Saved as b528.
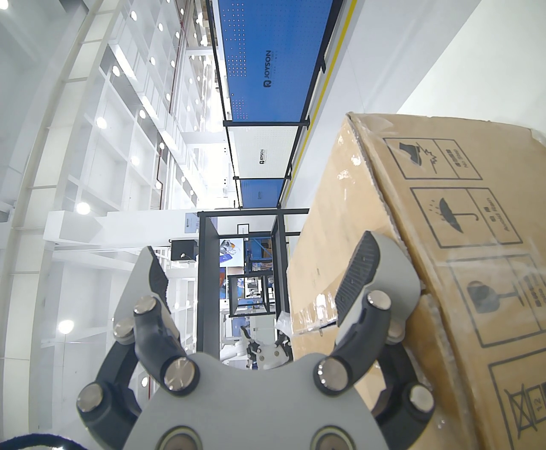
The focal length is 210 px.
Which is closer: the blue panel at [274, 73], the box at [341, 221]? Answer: the box
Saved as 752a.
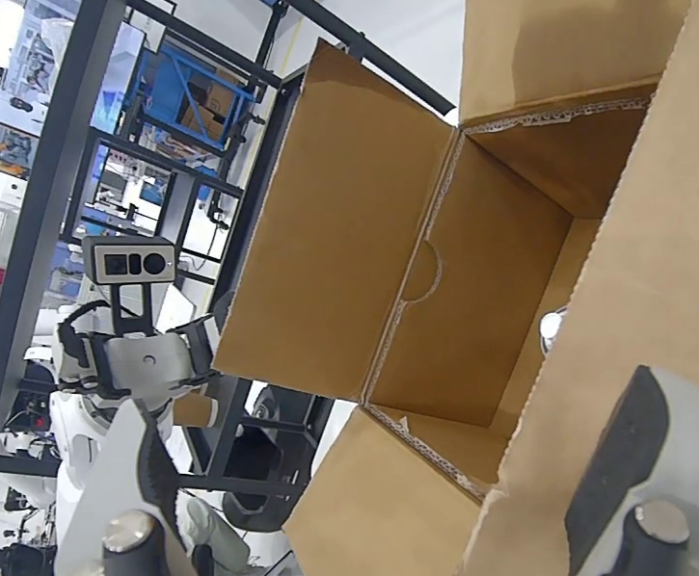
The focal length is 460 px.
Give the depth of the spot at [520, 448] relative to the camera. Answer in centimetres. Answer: 13.5 centimeters
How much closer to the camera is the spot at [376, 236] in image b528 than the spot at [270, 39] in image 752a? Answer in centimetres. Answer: 349.4 centimeters
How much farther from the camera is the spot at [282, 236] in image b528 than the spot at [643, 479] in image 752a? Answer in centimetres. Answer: 76.8 centimeters
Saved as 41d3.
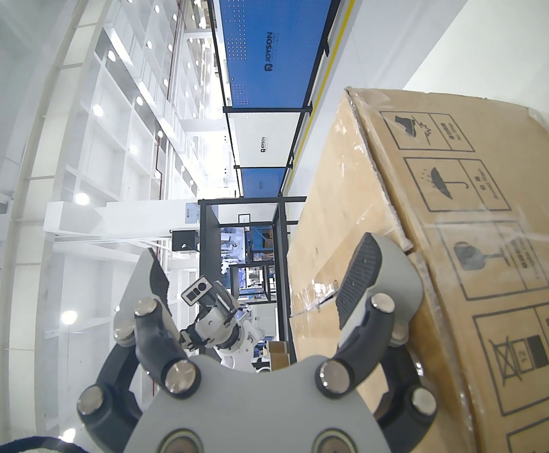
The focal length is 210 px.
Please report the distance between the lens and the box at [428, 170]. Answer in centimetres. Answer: 9.3 centimeters
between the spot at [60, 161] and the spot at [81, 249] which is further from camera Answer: the spot at [81, 249]
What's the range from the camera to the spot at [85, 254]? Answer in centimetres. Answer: 323.9 centimeters
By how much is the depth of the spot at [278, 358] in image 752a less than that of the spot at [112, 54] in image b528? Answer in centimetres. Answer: 333.1 centimeters
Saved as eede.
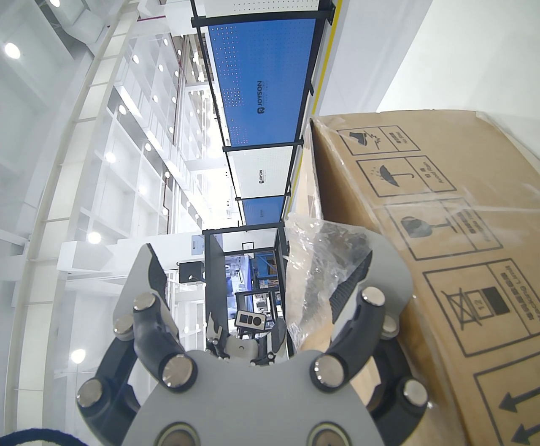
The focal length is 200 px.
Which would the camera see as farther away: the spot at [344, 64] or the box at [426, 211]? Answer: the spot at [344, 64]
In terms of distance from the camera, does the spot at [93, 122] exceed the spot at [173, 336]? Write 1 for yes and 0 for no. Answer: 1
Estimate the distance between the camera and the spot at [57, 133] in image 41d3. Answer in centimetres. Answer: 260.8 centimeters
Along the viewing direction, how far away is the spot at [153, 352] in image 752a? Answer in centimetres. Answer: 36.0 centimeters
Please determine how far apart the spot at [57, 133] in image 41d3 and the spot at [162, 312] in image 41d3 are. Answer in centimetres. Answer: 402.3 centimeters
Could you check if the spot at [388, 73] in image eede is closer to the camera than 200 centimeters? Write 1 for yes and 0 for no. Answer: 1
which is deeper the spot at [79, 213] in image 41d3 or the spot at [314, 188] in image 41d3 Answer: the spot at [79, 213] in image 41d3
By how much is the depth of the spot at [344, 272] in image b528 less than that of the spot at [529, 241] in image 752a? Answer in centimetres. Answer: 27.2 centimeters
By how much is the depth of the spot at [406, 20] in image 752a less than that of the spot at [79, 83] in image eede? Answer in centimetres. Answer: 111.3 centimeters
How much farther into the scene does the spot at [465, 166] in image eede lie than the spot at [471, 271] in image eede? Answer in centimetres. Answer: 3.6 centimeters
